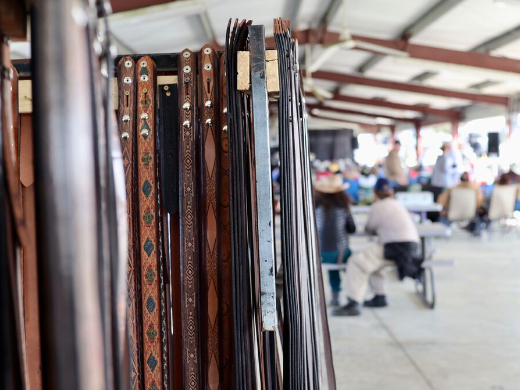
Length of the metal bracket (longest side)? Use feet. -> 1.8 ft.
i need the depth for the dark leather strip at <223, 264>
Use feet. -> 5.8 ft.
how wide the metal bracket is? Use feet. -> 0.1 ft.
